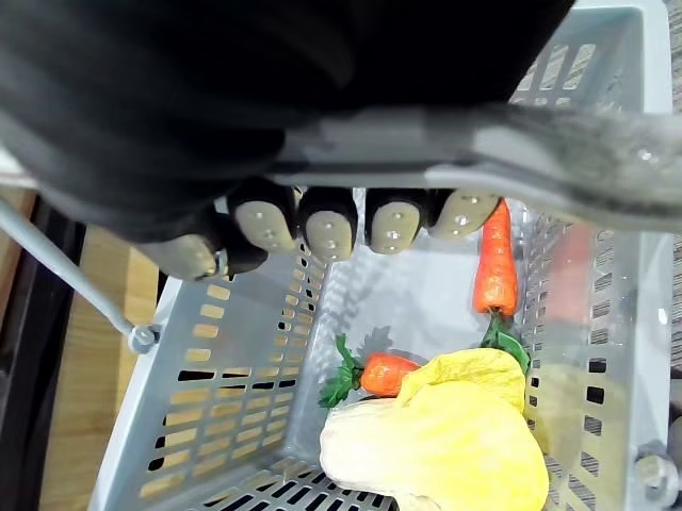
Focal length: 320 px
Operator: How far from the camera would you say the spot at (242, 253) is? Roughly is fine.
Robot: approx. 0.09 m
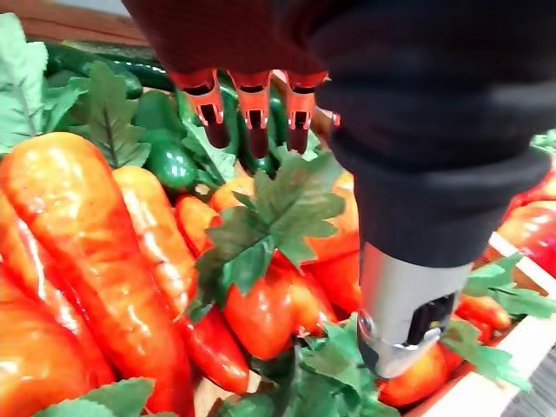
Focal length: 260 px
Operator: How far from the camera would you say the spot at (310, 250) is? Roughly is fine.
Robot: approx. 0.14 m
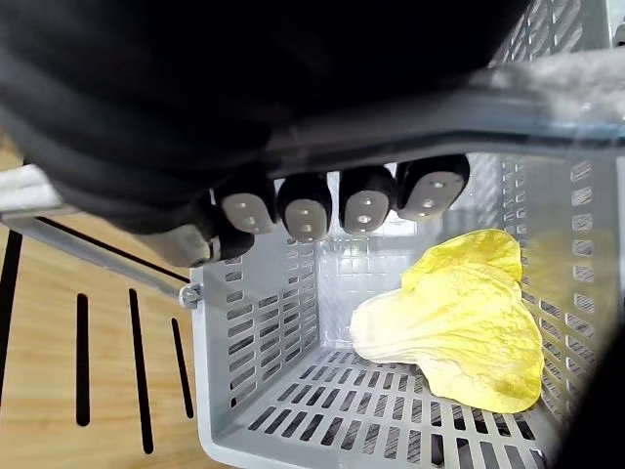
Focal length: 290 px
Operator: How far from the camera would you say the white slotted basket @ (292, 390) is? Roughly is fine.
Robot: approx. 0.28 m
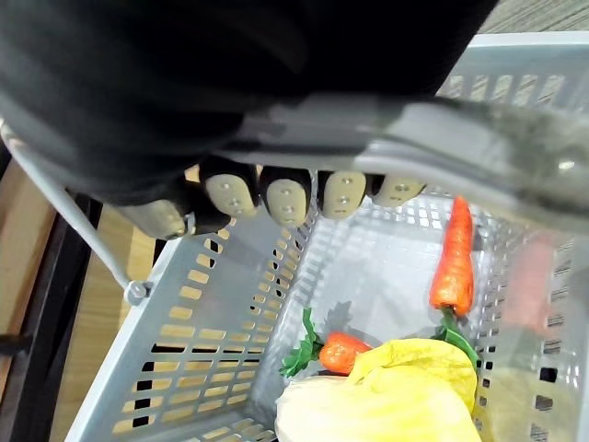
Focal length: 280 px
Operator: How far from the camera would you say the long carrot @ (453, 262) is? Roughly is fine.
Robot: approx. 0.30 m
